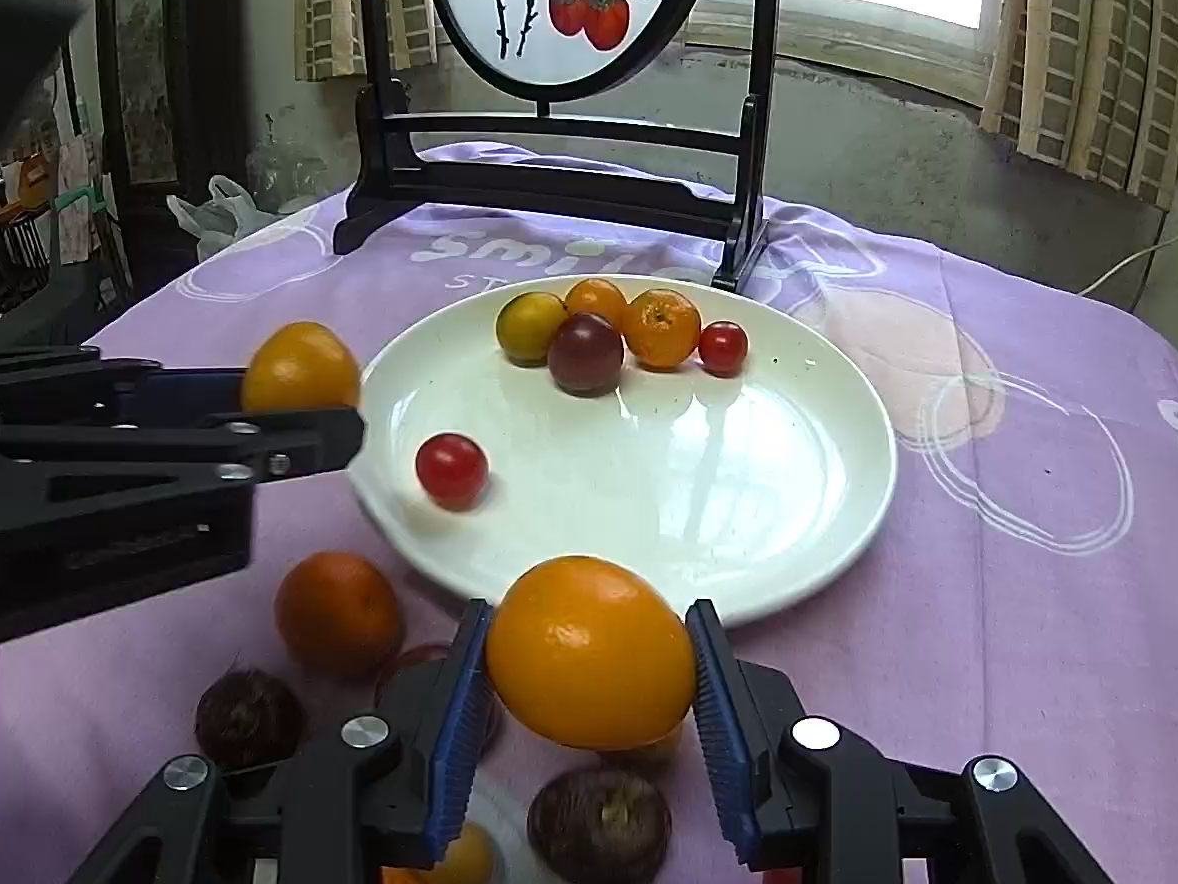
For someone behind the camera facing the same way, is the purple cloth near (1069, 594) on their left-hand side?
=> no
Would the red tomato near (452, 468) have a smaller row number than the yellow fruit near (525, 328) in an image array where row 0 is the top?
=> no
